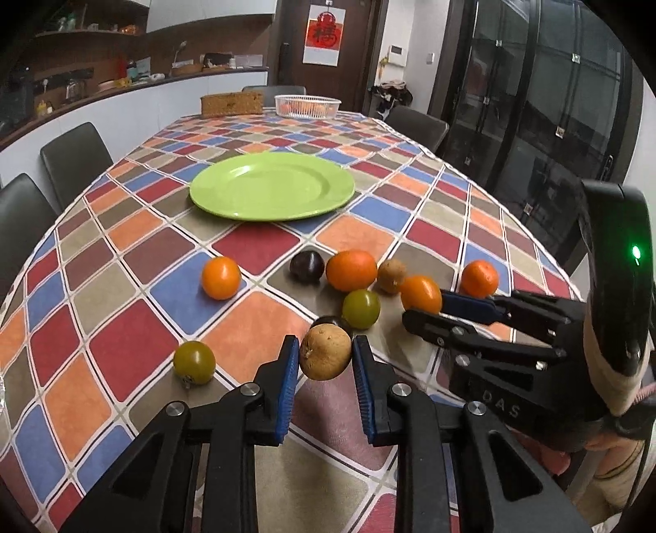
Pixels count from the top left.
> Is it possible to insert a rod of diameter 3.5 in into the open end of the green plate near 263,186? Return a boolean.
True
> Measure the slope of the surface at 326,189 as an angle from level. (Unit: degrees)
23
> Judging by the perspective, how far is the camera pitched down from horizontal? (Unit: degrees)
42
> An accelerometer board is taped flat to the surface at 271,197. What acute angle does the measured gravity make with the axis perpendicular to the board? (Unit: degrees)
1
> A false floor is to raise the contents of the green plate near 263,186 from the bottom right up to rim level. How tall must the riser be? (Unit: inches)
0.6
